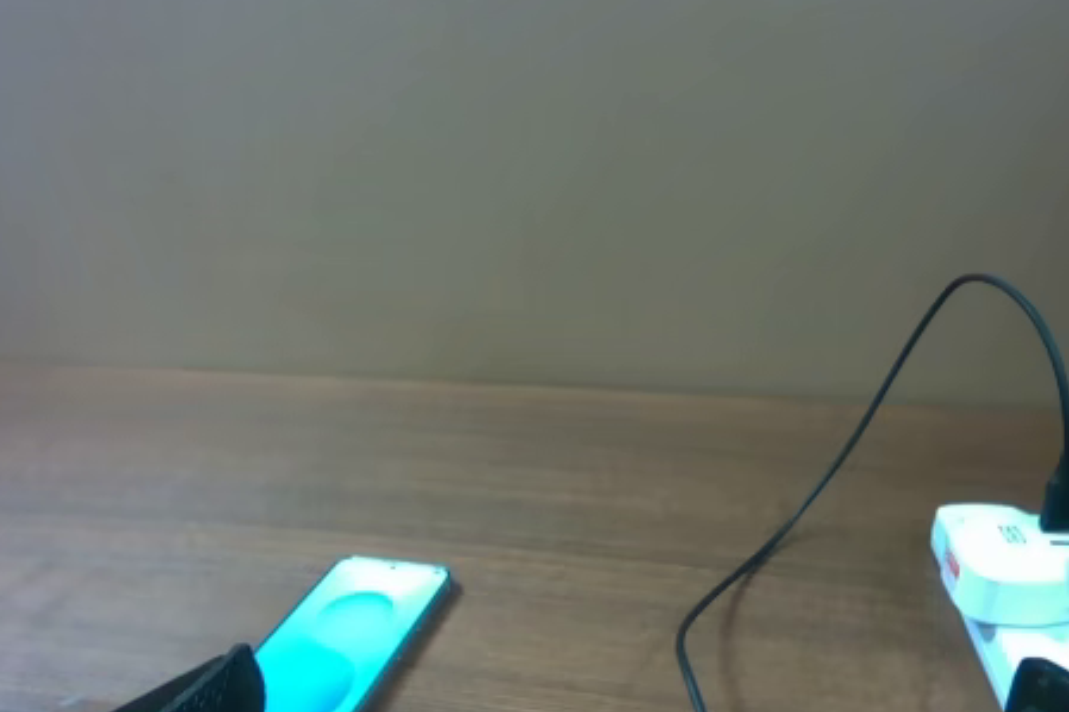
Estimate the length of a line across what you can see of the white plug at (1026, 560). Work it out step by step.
Real size ≈ 5.1 cm
Edge pixels: (1026, 513), (1026, 625)
Size in pixels = 625 − 513 = 112 px
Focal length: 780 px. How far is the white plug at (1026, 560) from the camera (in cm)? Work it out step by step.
Distance = focal length × real size / size in pixels = 780 × 5.1 / 112 = 35.5 cm
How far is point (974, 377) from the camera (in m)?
0.603
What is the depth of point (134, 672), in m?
0.363
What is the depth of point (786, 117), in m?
0.544
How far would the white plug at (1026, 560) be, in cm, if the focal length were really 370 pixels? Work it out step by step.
Distance = focal length × real size / size in pixels = 370 × 5.1 / 112 = 16.8 cm
